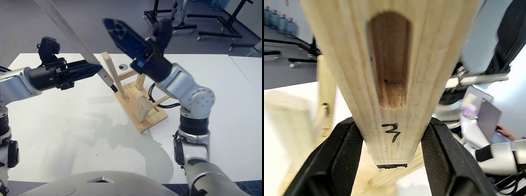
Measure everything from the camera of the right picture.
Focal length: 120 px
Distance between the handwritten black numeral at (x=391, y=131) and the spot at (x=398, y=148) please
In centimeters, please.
2.7 cm

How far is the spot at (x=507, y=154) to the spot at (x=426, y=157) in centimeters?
29.7 cm

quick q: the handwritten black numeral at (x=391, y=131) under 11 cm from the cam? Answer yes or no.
yes

